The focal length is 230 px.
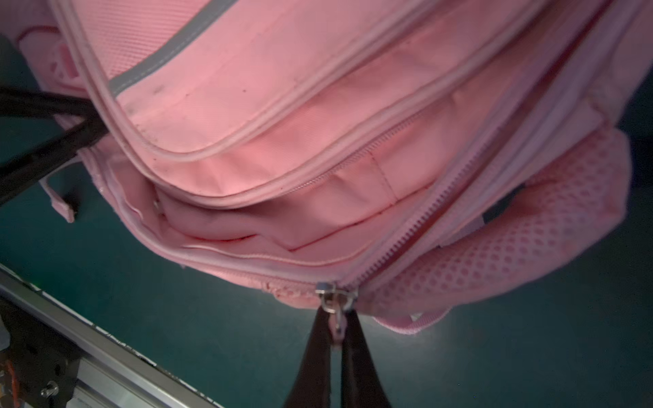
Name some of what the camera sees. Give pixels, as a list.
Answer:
- slider (330, 295)

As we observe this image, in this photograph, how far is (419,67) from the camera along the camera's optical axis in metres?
0.079

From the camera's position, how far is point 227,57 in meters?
0.092

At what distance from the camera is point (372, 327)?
16.0 cm

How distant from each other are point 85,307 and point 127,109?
21.9 centimetres

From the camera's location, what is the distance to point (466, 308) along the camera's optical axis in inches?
5.75

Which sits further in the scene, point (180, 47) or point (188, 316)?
point (188, 316)

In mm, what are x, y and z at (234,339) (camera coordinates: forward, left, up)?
(184, 73, -105)

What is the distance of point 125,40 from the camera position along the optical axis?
0.349ft

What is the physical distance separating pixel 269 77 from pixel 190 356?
0.219m

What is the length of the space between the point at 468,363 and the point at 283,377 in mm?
132

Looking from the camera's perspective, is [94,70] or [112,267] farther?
[112,267]

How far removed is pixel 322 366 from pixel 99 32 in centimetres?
16.3

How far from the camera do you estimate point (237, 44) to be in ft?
0.295

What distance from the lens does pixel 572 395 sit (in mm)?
136

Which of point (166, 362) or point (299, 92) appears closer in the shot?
point (299, 92)

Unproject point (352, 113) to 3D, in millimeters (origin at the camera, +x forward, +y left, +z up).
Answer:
(89, -11, 31)

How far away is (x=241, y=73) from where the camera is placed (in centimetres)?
9.2
